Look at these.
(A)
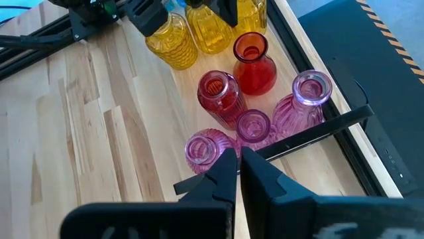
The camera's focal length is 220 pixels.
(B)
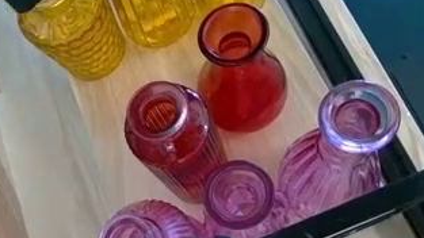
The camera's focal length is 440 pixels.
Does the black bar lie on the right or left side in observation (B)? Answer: right
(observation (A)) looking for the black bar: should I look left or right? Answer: right
